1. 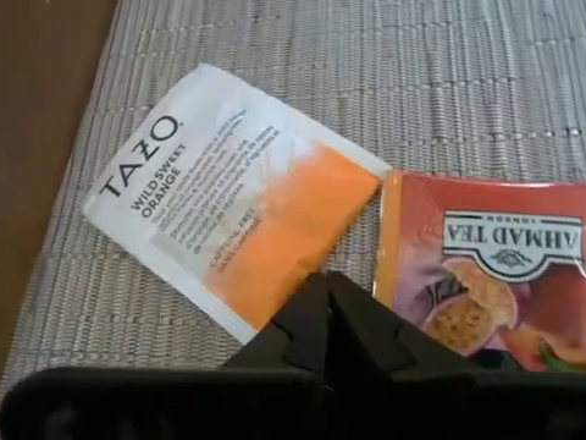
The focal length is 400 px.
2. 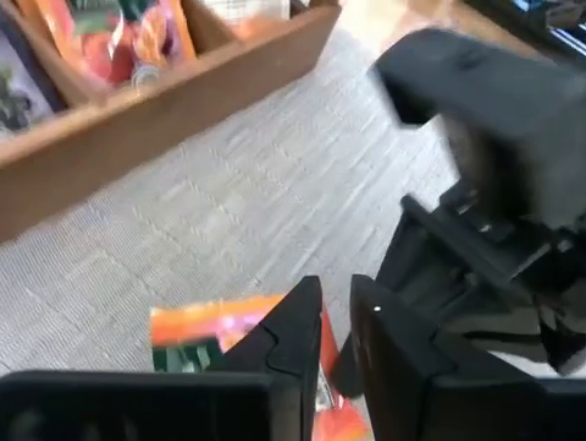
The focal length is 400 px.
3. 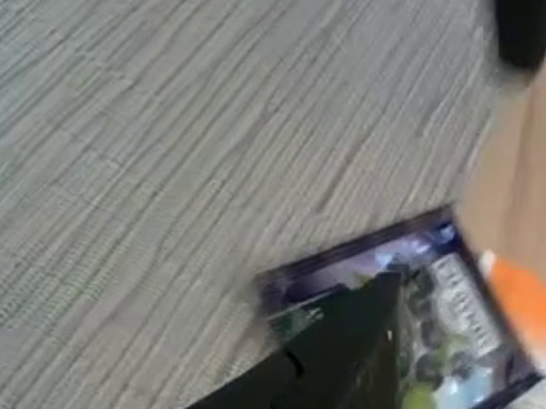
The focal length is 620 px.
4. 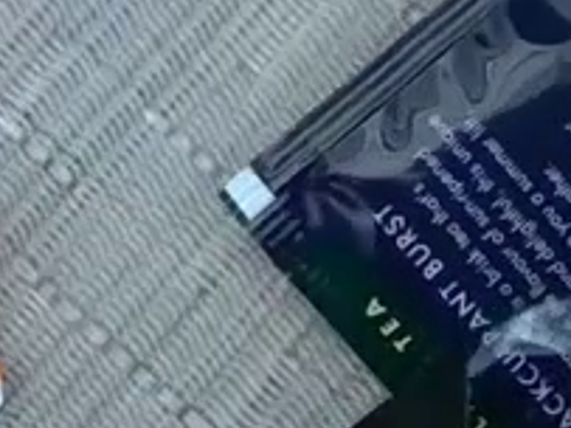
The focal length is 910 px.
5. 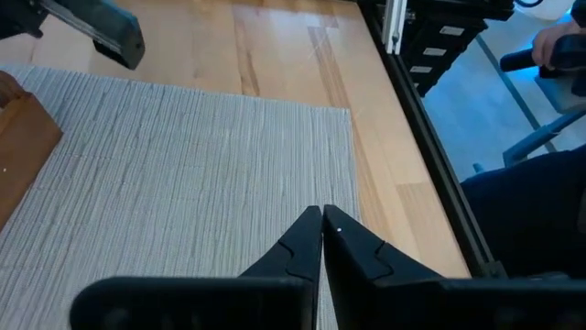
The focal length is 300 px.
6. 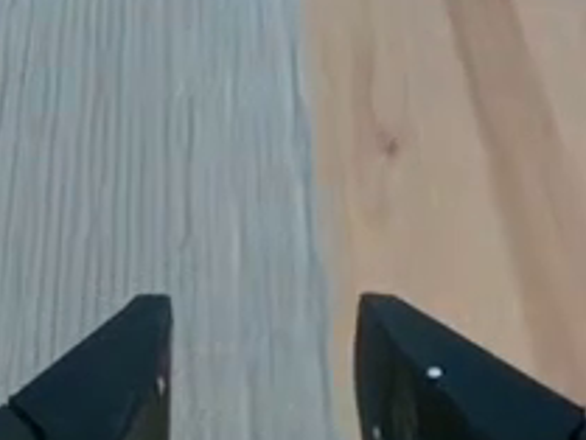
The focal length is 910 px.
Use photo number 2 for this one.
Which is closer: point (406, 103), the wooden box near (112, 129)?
point (406, 103)
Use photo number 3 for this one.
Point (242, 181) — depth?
It's roughly 17.7 cm from the lens.
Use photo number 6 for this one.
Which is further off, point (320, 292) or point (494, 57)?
The more distant is point (494, 57).
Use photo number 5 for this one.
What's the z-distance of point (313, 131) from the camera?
Looks like 30.0 cm.
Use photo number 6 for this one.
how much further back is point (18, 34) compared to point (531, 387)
Just about 22.0 cm.
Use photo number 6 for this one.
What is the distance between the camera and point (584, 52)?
32.2 cm from the camera.
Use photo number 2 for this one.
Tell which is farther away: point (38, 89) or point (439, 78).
Farther: point (38, 89)
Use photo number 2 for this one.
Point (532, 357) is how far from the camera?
It's about 15.0 cm away.
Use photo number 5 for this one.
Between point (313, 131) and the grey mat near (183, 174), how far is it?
Somewhere around 13.0 cm.
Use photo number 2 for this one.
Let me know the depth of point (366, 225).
Maybe 22.9 cm.
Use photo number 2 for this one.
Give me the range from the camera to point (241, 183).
Looks like 21.2 cm.
